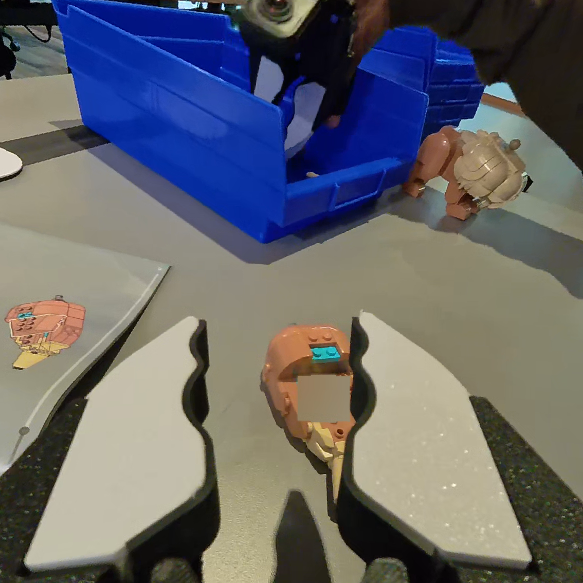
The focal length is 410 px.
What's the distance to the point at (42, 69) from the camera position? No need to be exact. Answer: Its depth is about 327 cm.
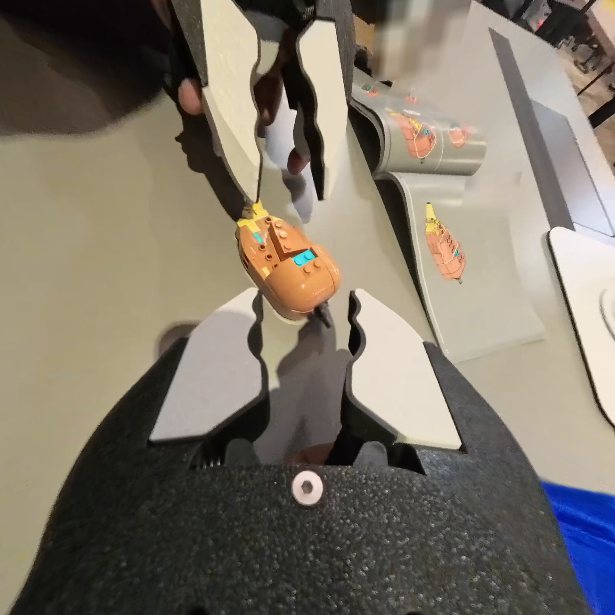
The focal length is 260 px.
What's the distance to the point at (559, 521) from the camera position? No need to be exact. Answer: Its depth is about 13 cm.
